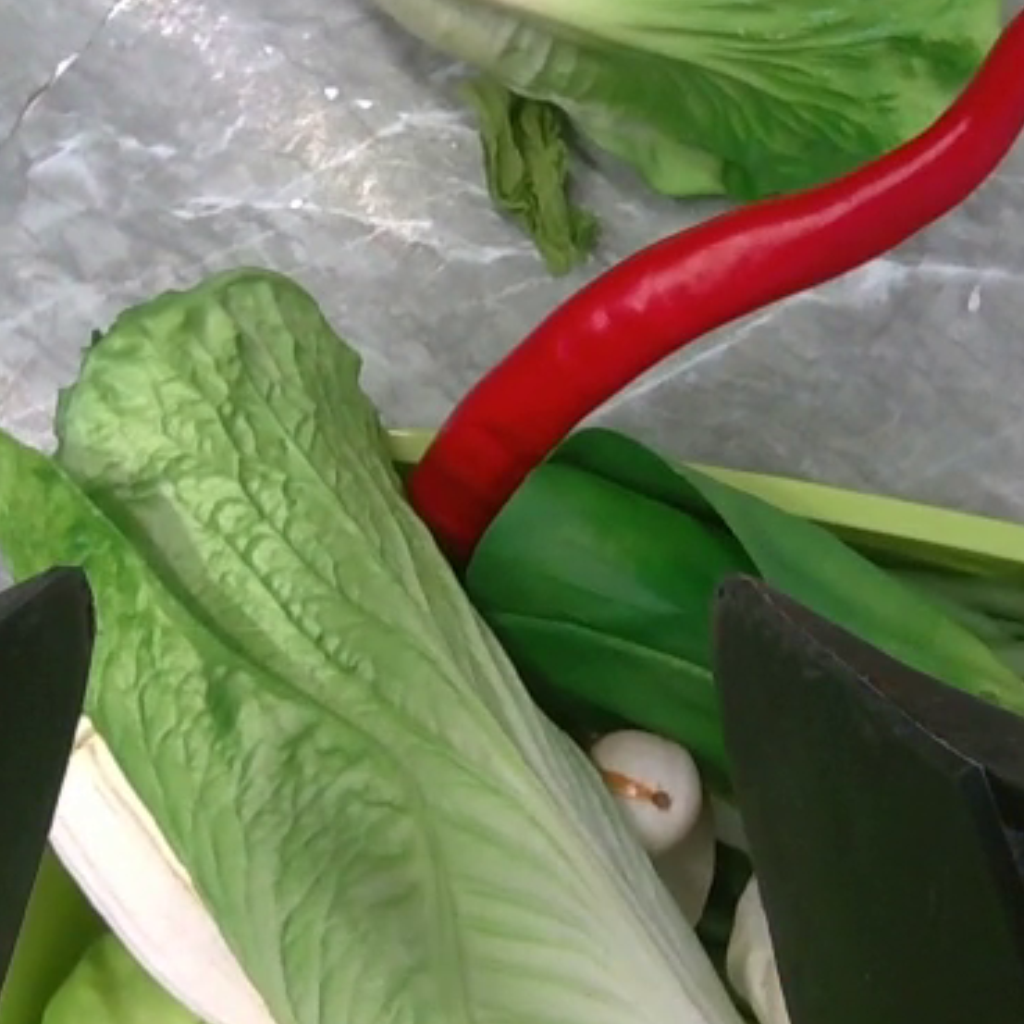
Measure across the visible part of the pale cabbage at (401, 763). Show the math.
Real size ~ 7.2 cm
Opposite edges: (195, 885), (522, 692)
Apparent size = sqrt((522 - 195)**2 + (885 - 692)**2) = 380 px
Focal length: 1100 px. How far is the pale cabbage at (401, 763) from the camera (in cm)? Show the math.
Distance = focal length * real size / apparent size = 1100 * 7.2 / 380 = 20.8 cm
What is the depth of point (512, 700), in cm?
21.1
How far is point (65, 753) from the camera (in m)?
0.14
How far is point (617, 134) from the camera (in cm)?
31.6
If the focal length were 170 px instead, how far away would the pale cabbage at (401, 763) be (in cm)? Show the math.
Distance = focal length * real size / apparent size = 170 * 7.2 / 380 = 3.2 cm
